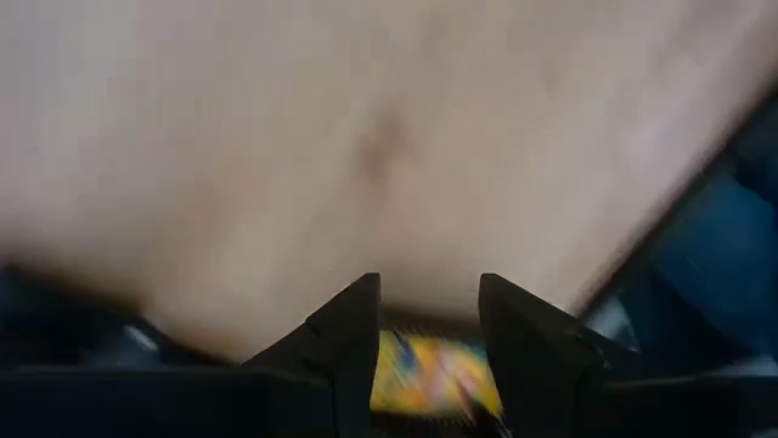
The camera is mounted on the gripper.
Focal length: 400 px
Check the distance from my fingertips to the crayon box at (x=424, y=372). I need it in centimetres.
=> 24.5 cm.
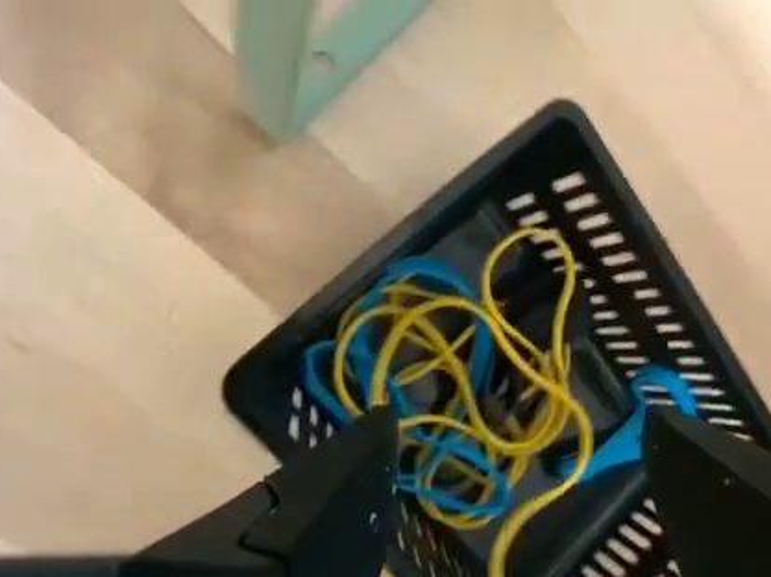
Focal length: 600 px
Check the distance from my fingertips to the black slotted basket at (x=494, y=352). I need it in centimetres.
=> 8.6 cm.
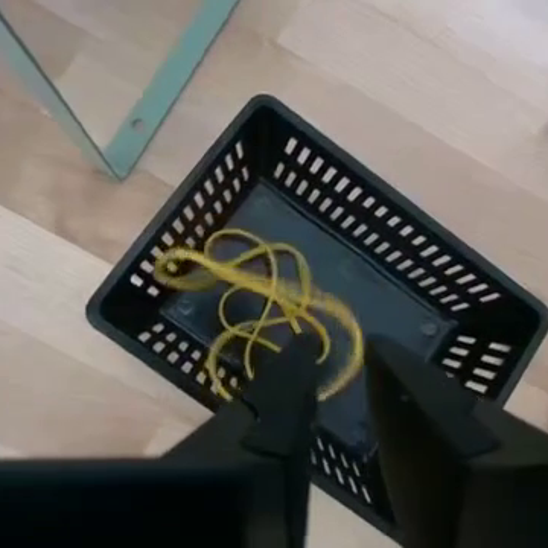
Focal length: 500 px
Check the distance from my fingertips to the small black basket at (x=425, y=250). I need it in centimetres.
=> 12.2 cm.
